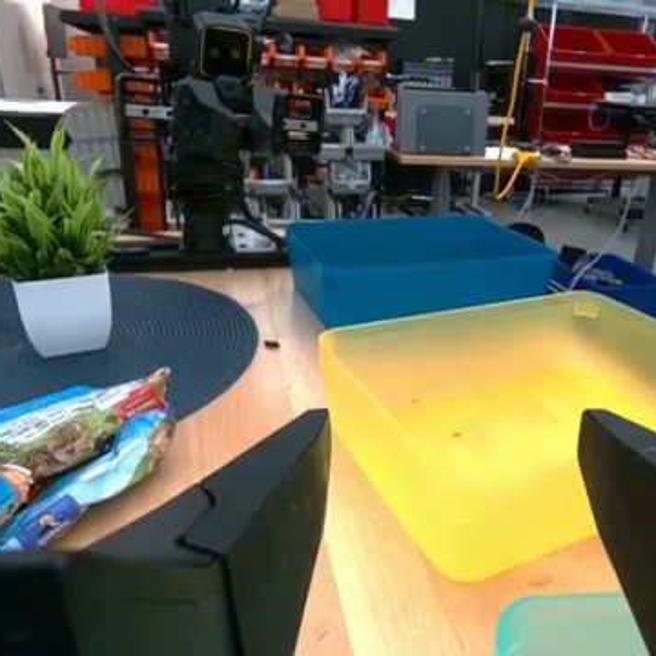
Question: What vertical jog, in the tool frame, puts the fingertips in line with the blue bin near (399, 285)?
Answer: It's 92 millimetres down in the gripper's frame.

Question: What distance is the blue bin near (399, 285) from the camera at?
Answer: The depth is 530 millimetres.

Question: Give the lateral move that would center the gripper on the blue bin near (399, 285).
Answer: 12 millimetres left or so.

